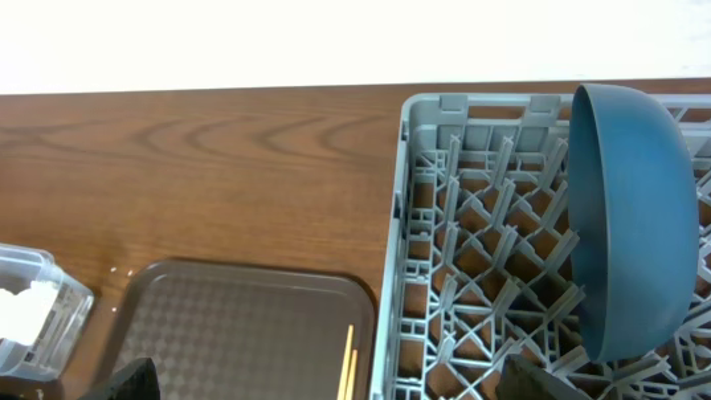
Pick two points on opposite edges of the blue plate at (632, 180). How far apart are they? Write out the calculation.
Physical span ≈ 16.4 cm
Opposite edges: (625, 87), (643, 353)
Span in the image = √((643 − 625)² + (353 − 87)²) = 267 px
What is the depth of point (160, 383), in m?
0.464
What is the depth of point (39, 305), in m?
0.497
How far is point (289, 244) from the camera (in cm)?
52.7
